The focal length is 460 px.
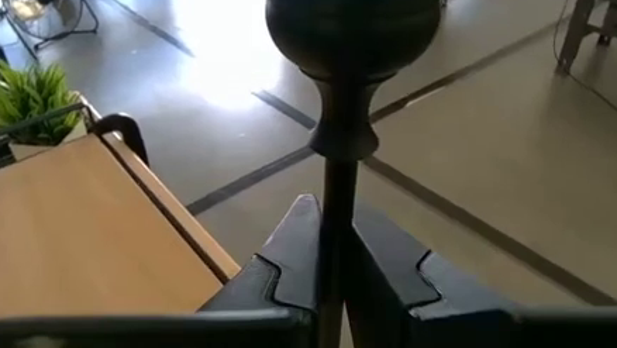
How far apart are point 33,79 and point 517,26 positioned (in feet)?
10.61

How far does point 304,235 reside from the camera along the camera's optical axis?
8.3cm

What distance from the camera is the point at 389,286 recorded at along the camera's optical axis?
6.9 centimetres

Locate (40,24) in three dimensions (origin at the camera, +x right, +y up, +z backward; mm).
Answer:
(-1913, 1061, -3111)

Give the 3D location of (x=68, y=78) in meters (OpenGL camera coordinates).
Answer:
(-1.445, 0.574, -2.659)

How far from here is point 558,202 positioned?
1.77 m

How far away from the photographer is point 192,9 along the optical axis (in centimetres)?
353.2

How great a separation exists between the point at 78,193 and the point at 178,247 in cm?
10.8

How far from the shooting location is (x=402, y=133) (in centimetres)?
214.4

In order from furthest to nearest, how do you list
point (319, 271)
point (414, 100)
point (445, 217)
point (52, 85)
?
1. point (414, 100)
2. point (445, 217)
3. point (52, 85)
4. point (319, 271)

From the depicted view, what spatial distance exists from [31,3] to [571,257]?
340.3cm

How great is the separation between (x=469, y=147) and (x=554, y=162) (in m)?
0.34

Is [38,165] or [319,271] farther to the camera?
[38,165]

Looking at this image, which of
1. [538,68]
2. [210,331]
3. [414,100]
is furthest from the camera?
[538,68]

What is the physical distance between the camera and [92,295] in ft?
0.90

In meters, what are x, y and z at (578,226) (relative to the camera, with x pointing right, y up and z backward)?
(0.970, -0.186, -1.682)

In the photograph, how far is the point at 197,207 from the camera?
5.823 ft

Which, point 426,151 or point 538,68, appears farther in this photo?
point 538,68

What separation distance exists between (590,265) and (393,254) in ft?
5.74

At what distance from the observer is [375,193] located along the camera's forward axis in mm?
1823

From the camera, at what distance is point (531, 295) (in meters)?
1.46

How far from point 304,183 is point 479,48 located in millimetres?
1669

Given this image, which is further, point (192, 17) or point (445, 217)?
point (192, 17)
